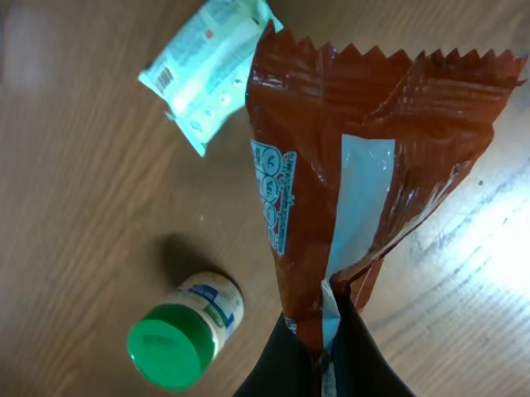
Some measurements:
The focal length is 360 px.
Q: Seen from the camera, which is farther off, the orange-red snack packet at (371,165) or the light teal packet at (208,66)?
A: The light teal packet is the farther one.
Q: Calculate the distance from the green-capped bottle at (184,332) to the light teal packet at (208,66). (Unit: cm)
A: My estimate is 20.4 cm.
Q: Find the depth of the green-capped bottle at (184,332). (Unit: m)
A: It's 0.273 m away.
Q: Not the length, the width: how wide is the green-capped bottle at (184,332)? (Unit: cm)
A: 6.1 cm
